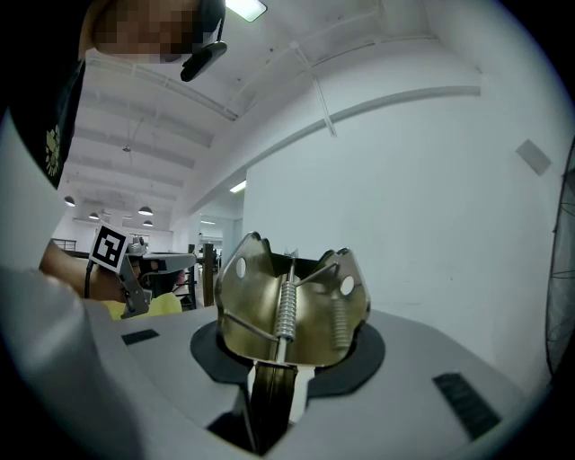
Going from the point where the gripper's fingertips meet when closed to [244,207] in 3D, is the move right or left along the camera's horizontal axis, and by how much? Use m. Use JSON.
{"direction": "left", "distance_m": 0.466}

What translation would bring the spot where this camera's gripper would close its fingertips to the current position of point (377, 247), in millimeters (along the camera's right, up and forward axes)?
(462, -46, 518)

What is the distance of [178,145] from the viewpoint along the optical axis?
2631 mm

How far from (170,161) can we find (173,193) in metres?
2.43

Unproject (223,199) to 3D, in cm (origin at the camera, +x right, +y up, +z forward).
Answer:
(-222.7, 98.6, 423.4)

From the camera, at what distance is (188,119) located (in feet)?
6.37

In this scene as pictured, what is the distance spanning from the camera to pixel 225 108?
5.407 feet

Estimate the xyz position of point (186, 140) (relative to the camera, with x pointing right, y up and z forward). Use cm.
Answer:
(-256.4, 218.3, 253.4)

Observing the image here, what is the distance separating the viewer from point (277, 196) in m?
1.11

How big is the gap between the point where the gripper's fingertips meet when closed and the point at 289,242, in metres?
0.87

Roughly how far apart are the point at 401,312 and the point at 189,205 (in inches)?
161.73

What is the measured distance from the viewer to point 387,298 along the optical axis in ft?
1.81

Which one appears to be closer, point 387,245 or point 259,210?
point 387,245

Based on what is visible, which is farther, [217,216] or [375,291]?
[217,216]

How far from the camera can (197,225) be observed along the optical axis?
3898 mm

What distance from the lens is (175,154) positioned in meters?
2.95

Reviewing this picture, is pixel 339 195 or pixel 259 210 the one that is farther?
pixel 259 210

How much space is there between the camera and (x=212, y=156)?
2317 millimetres

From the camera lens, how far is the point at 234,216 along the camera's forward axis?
4.74 metres

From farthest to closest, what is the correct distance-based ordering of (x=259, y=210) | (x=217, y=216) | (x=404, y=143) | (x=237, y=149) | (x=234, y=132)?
(x=217, y=216) > (x=234, y=132) > (x=237, y=149) > (x=259, y=210) > (x=404, y=143)

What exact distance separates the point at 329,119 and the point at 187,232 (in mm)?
4666

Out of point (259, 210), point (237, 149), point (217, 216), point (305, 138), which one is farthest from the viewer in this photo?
point (217, 216)

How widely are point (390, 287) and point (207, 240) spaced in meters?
5.33

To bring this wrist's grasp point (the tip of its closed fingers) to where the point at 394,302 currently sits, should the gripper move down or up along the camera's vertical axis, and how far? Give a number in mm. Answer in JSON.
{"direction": "down", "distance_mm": 316}

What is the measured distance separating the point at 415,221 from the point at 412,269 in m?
0.24

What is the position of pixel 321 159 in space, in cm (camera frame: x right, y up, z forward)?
(22.6, 49.3, 89.7)

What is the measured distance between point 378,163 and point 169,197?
23.694 ft
